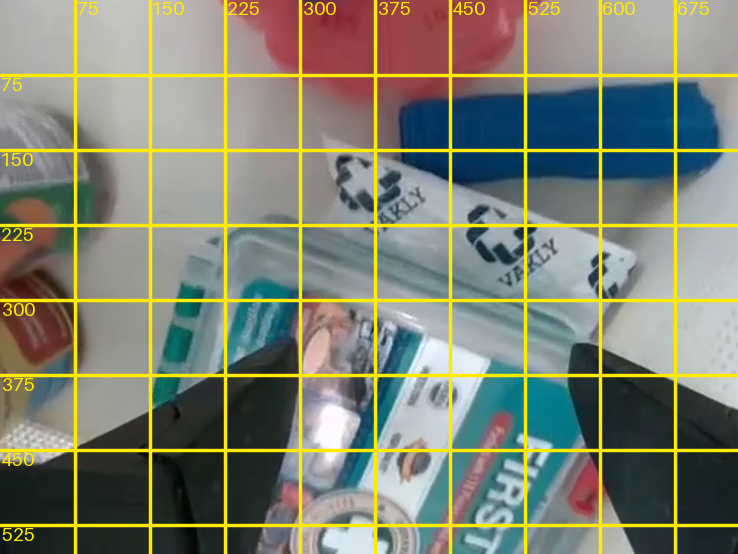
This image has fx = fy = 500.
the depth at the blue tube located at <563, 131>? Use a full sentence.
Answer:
The camera sees the blue tube located at <563, 131> at a depth of 0.169 m.
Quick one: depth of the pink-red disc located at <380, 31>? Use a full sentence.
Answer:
Measured from the camera, the pink-red disc located at <380, 31> is 0.172 m away.
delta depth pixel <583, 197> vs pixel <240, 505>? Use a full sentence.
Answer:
Subtracting the depth of pixel <240, 505> from that of pixel <583, 197> gives 0.111 m.
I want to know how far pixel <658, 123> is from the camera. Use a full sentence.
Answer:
From the viewpoint of this photo, pixel <658, 123> is 0.165 m away.
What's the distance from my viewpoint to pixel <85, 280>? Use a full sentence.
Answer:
Along the camera's viewing axis, pixel <85, 280> is 0.215 m out.
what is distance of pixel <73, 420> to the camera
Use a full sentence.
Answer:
The camera's distance to pixel <73, 420> comes out to 0.232 m.
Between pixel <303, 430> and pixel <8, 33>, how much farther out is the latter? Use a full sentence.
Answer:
The depth gap between pixel <303, 430> and the farther pixel <8, 33> is 0.057 m.
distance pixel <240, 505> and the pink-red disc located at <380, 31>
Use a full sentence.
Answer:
Pixel <240, 505> and the pink-red disc located at <380, 31> are 0.154 m apart.
